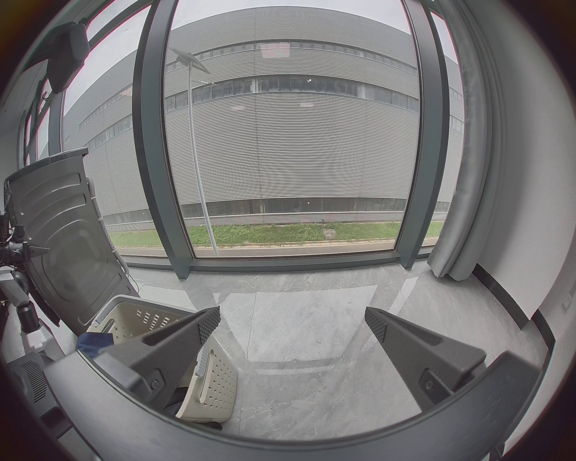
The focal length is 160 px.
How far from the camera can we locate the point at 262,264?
92.7 centimetres

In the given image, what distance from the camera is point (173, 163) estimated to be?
691 mm

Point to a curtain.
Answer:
(475, 198)

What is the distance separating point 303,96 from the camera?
58.6 centimetres

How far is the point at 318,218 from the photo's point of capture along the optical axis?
34.62 inches

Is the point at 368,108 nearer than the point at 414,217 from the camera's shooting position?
Yes

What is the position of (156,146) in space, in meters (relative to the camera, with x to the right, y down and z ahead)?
(-0.656, -0.417, 0.574)

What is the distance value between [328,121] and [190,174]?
0.759 meters

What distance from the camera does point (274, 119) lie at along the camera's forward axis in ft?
2.086

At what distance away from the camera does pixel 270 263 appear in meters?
0.935

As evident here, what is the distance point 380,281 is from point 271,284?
2.095 feet

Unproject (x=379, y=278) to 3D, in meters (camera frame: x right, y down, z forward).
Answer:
(0.547, 0.294, 0.838)

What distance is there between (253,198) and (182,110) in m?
0.606

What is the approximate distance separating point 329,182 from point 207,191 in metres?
0.658

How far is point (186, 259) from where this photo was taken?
87.1cm

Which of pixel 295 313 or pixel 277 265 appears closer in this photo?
pixel 295 313

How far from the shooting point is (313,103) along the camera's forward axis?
60.3 cm

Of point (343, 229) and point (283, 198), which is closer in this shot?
point (283, 198)
